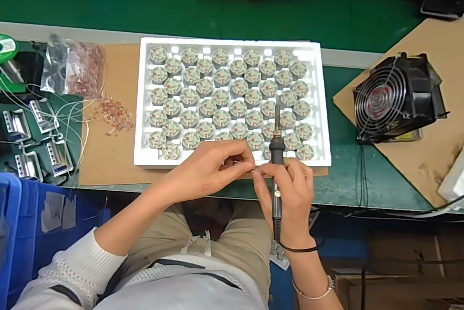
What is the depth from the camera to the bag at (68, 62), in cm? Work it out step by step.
Opposite edges: (43, 62), (103, 71)
Real span across the view ≈ 12.0 cm
Span in pixels = √((103 - 43)² + (71 - 62)²) = 61 px
Focal length ≈ 230 px
Distance = focal length × real span / span in pixels = 230 × 12.0 / 61 = 45.2 cm
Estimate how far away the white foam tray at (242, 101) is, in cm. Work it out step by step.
Opposite edges: (136, 104), (326, 105)
Real span across the view ≈ 36.9 cm
Span in pixels = √((326 - 136)² + (105 - 104)²) = 190 px
Distance = focal length × real span / span in pixels = 230 × 36.9 / 190 = 44.7 cm
